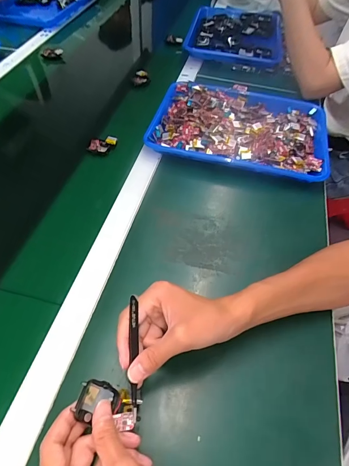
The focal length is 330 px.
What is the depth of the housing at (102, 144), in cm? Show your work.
Edge pixels: (86, 148), (116, 143)
Physical span ≈ 5.7 cm
Span in pixels = sqrt((116 - 86)^2 + (148 - 143)^2) = 30 px
Depth = focal length * physical span / span in pixels = 330 * 5.7 / 30 = 62.7 cm
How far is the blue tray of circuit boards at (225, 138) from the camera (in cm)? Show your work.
Edge pixels: (147, 129), (330, 165)
Physical span ≈ 37.4 cm
Span in pixels = sqrt((330 - 147)^2 + (165 - 129)^2) = 187 px
Depth = focal length * physical span / span in pixels = 330 * 37.4 / 187 = 66.0 cm
